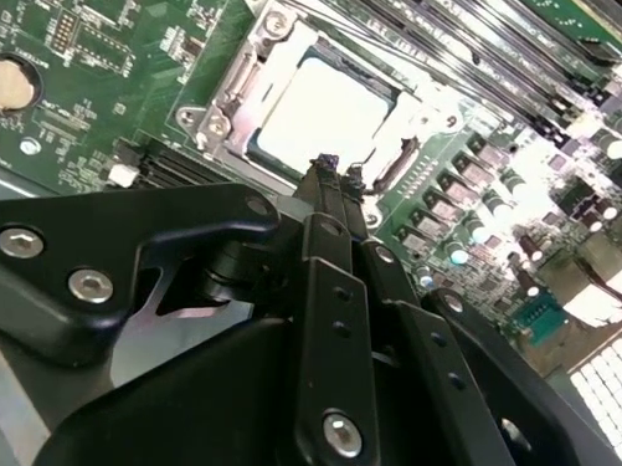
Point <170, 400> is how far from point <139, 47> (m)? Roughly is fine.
0.16
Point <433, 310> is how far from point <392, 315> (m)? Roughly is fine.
0.02
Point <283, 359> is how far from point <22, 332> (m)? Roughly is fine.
0.04
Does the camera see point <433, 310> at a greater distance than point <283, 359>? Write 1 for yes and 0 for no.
1
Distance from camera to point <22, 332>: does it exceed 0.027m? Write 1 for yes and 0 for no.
1
